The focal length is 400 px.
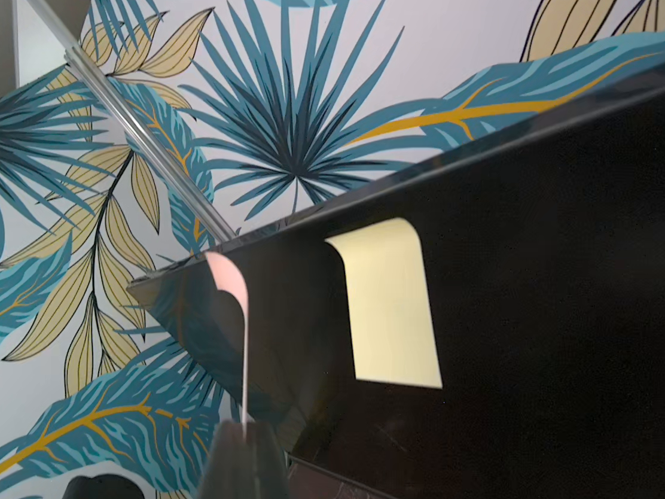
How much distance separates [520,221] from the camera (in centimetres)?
17.7

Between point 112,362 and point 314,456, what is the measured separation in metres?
0.435

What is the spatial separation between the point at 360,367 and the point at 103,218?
0.728 meters

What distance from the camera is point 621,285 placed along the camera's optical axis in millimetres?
181

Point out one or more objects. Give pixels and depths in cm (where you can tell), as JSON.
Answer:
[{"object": "pink sticky note", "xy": [231, 278]}, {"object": "yellow sticky note", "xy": [384, 304], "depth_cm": 21.8}]

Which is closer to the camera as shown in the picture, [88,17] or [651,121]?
[651,121]

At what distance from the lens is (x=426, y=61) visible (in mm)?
504

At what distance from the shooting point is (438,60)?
0.499 metres

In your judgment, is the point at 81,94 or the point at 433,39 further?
the point at 81,94

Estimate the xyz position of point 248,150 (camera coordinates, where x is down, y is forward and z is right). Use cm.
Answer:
(-17.6, 73.9, -16.2)

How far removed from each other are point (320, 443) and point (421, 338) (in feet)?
1.188

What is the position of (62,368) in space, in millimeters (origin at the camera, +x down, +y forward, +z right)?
(207, 671, -496)

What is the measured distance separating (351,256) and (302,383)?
21.7cm

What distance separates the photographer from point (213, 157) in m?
0.799

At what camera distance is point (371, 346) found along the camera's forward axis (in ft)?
0.733

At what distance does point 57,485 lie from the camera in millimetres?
646

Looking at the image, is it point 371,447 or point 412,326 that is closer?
point 412,326

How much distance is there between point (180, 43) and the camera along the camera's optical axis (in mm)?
639
